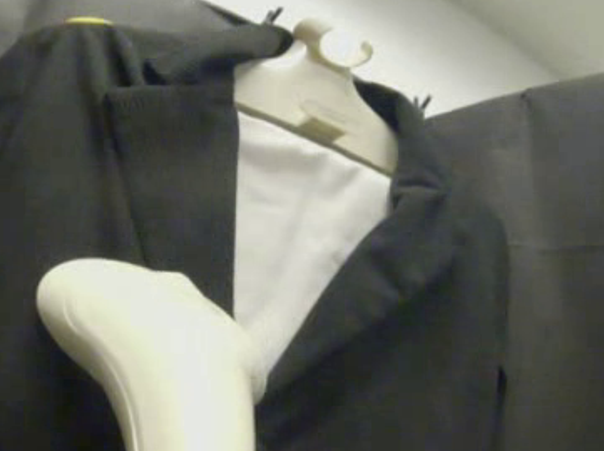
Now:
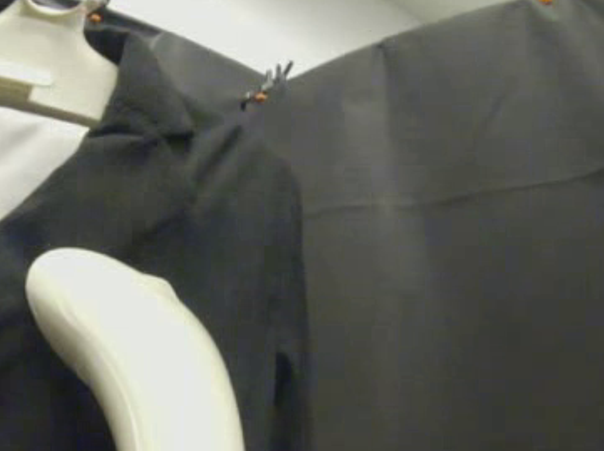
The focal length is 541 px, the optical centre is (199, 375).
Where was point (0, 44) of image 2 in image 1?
[307, 88]
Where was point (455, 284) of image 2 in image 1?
[587, 321]
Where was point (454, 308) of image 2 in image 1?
[585, 341]
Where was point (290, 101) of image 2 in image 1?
[436, 135]
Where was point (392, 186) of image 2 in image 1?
[535, 229]
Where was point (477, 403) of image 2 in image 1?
[598, 422]
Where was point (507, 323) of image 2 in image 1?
out of view
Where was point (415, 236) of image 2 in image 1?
[555, 276]
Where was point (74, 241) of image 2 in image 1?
[407, 272]
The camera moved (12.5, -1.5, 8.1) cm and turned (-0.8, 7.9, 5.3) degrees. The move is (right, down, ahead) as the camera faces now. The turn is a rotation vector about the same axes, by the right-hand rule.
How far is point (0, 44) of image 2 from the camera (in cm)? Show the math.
In image 1: (307, 88)
Lens distortion: too large to triangulate
Depth ≈ 24.4 cm
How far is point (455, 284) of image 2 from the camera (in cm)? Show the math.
In image 1: (587, 321)
Lens distortion: too large to triangulate
Depth ≈ 52.4 cm
